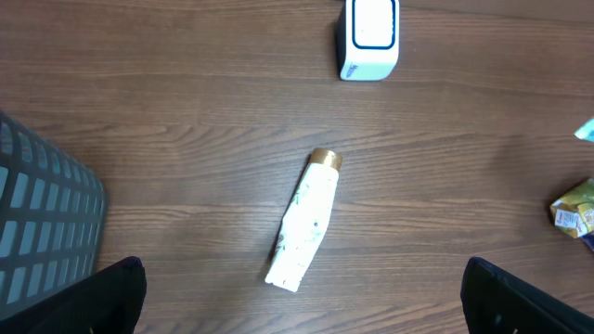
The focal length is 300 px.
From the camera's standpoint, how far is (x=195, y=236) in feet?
1.453

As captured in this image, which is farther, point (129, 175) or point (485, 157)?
point (485, 157)

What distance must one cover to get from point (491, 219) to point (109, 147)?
2.085ft

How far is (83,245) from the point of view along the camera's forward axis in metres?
0.356

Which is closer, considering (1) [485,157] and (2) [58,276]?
(2) [58,276]

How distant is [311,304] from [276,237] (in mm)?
112

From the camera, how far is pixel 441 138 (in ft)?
1.763

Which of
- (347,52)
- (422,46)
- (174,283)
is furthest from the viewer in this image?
(422,46)

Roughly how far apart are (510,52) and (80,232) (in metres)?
0.784

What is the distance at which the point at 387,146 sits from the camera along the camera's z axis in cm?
51.8

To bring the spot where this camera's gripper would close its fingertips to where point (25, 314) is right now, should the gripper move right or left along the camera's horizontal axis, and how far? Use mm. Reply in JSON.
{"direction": "left", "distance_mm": 55}

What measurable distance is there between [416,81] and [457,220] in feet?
0.847

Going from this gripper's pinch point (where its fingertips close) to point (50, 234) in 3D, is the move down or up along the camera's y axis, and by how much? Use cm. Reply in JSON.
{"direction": "down", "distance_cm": 2.7}

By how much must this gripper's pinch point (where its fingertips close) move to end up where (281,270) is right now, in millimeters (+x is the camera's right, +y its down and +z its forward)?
(-22, 106, 314)

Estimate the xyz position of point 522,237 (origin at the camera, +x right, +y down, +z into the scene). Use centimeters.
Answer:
(39.1, 12.1, 52.2)

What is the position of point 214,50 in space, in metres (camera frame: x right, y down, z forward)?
(-0.141, -0.198, 0.506)

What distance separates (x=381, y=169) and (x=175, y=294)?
1.214 ft

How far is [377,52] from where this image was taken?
479mm

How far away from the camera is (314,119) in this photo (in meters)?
0.508

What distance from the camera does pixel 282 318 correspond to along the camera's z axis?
43.9 cm

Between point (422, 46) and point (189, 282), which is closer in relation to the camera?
point (189, 282)

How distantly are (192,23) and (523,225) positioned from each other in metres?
0.676

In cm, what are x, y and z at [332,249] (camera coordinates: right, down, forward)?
(5.3, 12.6, 46.9)

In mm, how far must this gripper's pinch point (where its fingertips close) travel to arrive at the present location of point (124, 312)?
50

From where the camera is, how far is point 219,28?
0.515 metres

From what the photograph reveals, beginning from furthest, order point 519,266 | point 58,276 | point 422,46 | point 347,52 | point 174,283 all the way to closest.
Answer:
1. point 422,46
2. point 519,266
3. point 347,52
4. point 174,283
5. point 58,276

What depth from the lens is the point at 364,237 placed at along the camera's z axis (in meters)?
0.480
